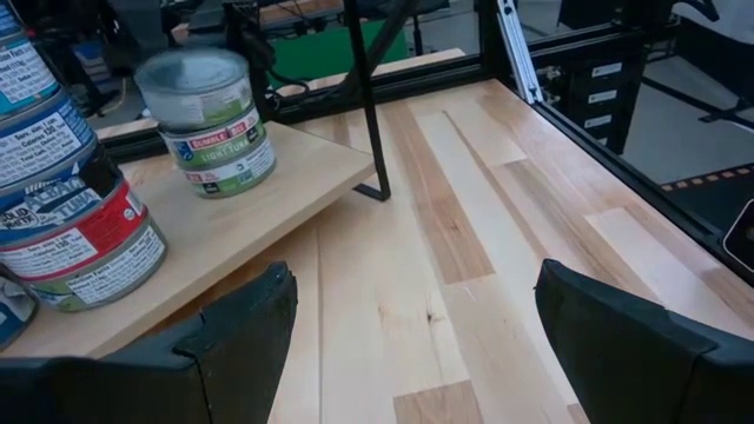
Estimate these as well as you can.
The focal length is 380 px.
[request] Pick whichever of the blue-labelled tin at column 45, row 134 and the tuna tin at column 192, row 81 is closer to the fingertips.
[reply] The blue-labelled tin is nearer.
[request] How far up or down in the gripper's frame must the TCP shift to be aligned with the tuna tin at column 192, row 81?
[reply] Move 5.3 cm up.
